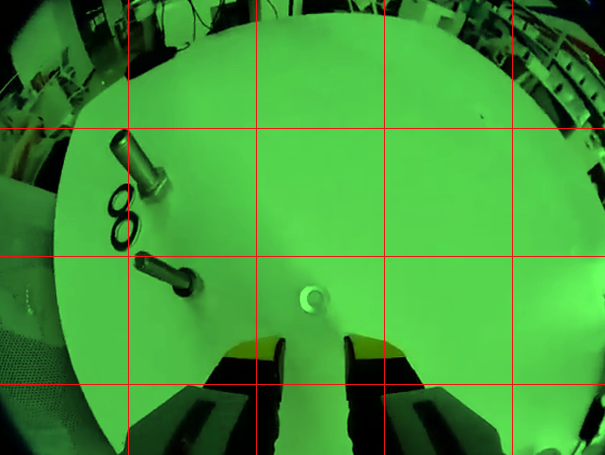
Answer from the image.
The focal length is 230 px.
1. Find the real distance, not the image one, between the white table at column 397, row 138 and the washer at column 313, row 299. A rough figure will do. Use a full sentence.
The Euclidean distance from the white table at column 397, row 138 to the washer at column 313, row 299 measures 7 inches.
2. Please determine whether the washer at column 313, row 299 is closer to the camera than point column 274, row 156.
yes
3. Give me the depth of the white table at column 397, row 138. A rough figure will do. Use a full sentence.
The z-distance from the camera to the white table at column 397, row 138 is 8 inches.
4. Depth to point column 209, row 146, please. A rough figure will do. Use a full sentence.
The camera sees point column 209, row 146 at a depth of 7 inches.
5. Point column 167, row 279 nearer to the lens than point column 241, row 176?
yes
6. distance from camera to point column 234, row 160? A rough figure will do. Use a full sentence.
The range from the camera to point column 234, row 160 is 7 inches.
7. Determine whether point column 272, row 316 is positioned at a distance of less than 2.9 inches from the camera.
no
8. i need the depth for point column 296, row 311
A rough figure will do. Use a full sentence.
Point column 296, row 311 lies at roughly 5 inches from the camera.
